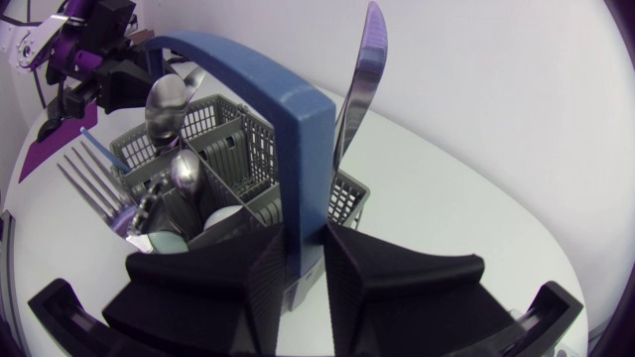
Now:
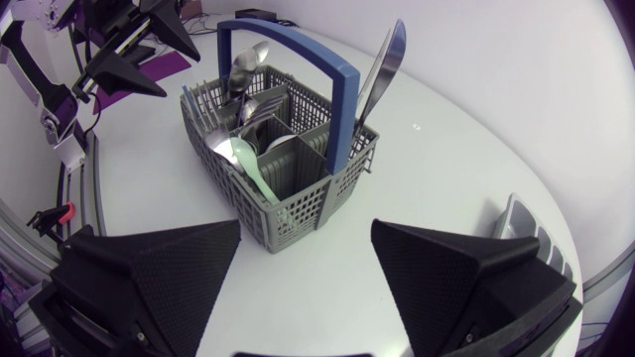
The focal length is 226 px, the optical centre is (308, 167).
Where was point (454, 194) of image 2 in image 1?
hidden
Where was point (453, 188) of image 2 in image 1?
hidden
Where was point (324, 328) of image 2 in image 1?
out of view
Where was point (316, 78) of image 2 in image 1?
hidden
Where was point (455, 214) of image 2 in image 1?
out of view
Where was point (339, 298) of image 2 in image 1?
out of view
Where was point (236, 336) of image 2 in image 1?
out of view
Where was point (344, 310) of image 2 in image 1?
out of view
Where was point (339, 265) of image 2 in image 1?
out of view
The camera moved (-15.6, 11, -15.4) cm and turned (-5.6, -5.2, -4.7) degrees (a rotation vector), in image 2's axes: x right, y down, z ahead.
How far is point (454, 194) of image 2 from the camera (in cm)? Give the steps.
Same point in image 1: hidden, so can't triangulate
Estimated depth ≈ 34.2 cm
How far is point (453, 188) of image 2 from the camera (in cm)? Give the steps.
Same point in image 1: hidden, so can't triangulate
Estimated depth ≈ 35.2 cm
